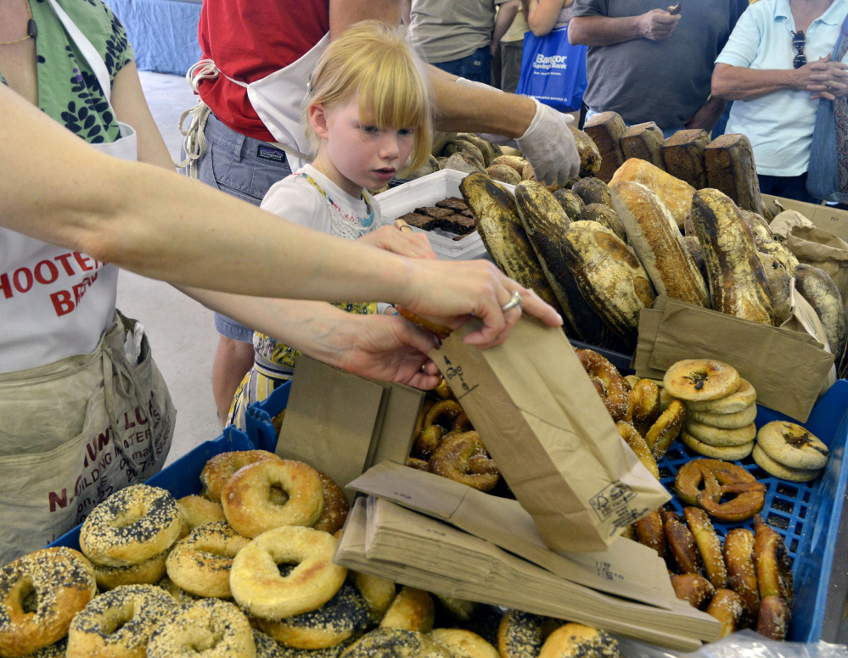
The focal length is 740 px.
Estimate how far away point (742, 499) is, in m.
0.900
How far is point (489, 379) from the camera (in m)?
0.672
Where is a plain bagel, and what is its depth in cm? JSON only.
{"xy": [294, 586], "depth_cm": 68.7}
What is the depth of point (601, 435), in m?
0.687
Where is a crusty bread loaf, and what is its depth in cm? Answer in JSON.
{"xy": [731, 259], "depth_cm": 112.7}
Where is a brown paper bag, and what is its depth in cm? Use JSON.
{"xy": [551, 436], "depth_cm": 66.8}
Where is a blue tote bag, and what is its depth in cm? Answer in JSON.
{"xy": [553, 70], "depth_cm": 316.0}
